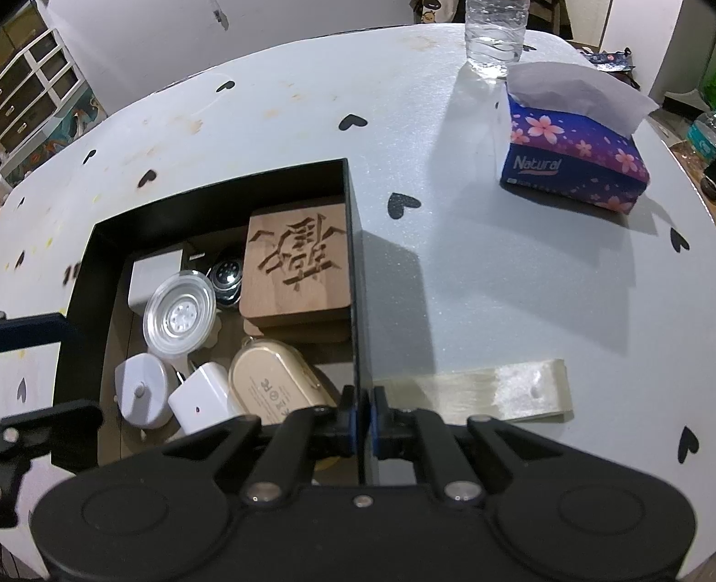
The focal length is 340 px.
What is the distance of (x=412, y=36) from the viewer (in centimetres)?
37.7

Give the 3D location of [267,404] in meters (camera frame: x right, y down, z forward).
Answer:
(-0.044, 0.054, 0.154)

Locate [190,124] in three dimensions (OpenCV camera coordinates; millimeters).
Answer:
(-207, -208, 349)

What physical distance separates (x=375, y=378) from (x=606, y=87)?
0.866 ft

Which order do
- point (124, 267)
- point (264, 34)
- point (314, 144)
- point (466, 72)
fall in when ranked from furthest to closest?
point (264, 34)
point (466, 72)
point (314, 144)
point (124, 267)

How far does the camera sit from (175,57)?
0.802m

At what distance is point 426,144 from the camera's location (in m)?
0.271

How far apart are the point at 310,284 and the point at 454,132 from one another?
0.203 m

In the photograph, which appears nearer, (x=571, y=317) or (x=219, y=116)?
(x=571, y=317)

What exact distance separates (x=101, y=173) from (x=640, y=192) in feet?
1.964

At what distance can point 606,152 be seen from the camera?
178mm

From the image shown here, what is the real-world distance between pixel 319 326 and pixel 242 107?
12.07 inches

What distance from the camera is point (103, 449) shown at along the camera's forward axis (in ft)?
0.555

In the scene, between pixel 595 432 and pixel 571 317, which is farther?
pixel 571 317

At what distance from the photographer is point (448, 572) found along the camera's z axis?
0.113 ft

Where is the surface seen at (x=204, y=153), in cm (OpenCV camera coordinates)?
(-16.2, -14.6, 31.3)

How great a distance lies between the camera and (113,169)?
34.6 centimetres

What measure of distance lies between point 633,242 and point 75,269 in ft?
1.772

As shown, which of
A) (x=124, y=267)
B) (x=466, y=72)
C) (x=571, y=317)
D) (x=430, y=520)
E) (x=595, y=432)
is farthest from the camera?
(x=466, y=72)

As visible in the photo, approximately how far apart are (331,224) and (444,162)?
12.8 centimetres

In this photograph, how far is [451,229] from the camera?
9.07 inches

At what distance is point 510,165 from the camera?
0.709 feet

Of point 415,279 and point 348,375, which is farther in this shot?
point 415,279
